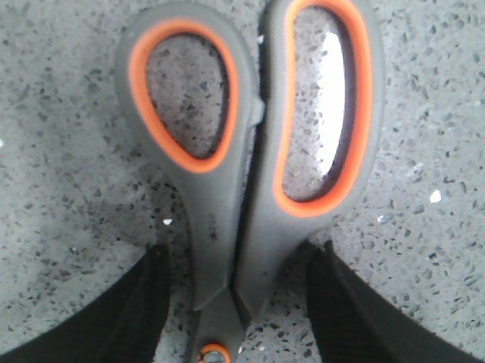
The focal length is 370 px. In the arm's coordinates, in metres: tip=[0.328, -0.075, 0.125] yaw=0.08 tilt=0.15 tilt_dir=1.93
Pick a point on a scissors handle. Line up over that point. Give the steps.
Scissors handle: at (280, 222)
Where the gripper would land: (241, 272)
Gap right in the image ~ 0.010 m
Gap up in the image ~ 0.016 m
Image right, in the arm's axes = (cos(yaw), sin(yaw)) = (cos(0.08), sin(0.08)) = (0.997, 0.080)
Image up, in the arm's axes = (-sin(yaw), cos(yaw)) = (-0.080, 0.997)
Move = gap right * image right + gap up * image up = 0.010 * (0.997, 0.080) + 0.016 * (-0.080, 0.997) = (0.009, 0.017) m
New position = tip + move = (0.328, -0.075) + (0.009, 0.017) = (0.337, -0.058) m
Length of the move = sqrt(0.009**2 + 0.017**2) = 0.019 m
Lined up already (within 0.02 m)? 0.019 < 0.02, so yes
